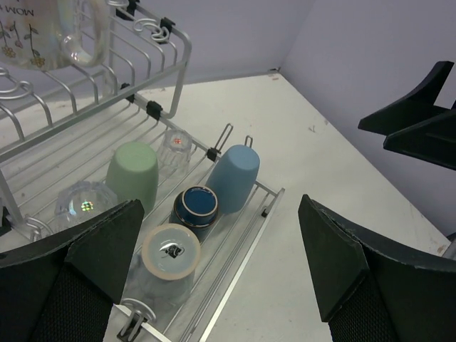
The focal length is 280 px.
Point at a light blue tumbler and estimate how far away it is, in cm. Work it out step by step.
Position in the image: (231, 179)
Edges: (216, 165), (253, 184)
Apparent span = sqrt((253 - 216)^2 + (184 - 165)^2) = 42 px
Physical span: about 6.5 cm
Distance from the camera = focal length * physical span / apparent span = 280 * 6.5 / 42 = 43.3 cm
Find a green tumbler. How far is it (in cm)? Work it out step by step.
Position in the image: (132, 177)
Edges: (107, 170), (158, 181)
Apparent span = sqrt((158 - 107)^2 + (181 - 170)^2) = 52 px
Physical span: about 6.6 cm
Distance from the camera = focal length * physical span / apparent span = 280 * 6.6 / 52 = 35.5 cm
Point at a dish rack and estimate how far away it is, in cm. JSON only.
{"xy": [58, 145], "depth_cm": 50.1}
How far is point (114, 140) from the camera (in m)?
0.550
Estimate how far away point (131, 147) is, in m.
0.366
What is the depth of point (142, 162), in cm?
35.6
